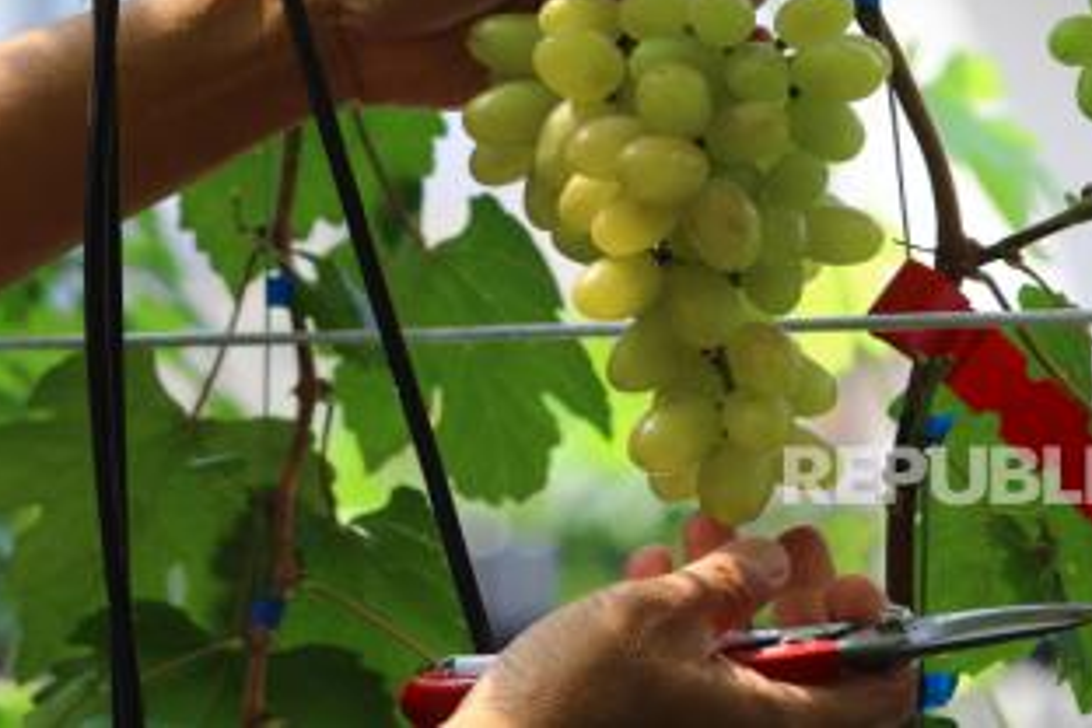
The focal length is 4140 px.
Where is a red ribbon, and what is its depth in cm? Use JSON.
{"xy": [1072, 442], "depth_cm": 134.3}
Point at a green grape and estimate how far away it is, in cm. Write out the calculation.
Location: (838, 71)
Edges: (792, 71), (887, 68)
Apparent size = √((887 − 792)² + (71 − 68)²) = 95 px
True size ≈ 2.7 cm
Depth = focal length × true size ÷ apparent size = 4140 × 2.7 ÷ 95 = 117.7 cm
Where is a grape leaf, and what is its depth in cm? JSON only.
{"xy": [159, 498], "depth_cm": 161.4}
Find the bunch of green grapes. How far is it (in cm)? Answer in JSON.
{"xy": [691, 201], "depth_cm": 119.6}
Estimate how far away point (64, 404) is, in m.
1.63
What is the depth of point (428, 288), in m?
1.62
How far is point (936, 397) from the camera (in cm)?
136.9
